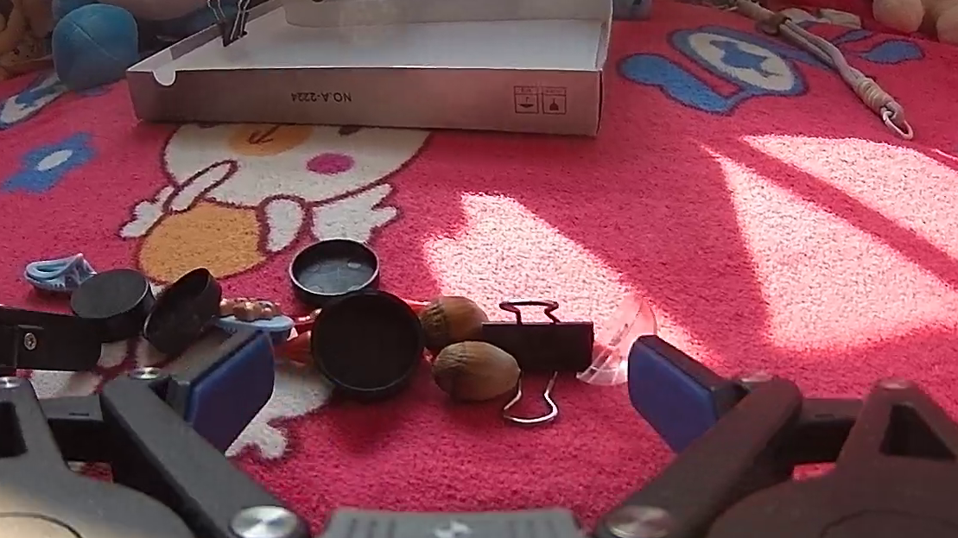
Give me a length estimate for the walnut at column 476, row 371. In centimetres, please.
About 2.5 centimetres, I think.
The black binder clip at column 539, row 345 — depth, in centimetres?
18.3 centimetres from the camera.
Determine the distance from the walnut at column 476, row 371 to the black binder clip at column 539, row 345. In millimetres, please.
Straight line: 21 millimetres.
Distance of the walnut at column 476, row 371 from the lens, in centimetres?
Maybe 17.4 centimetres.
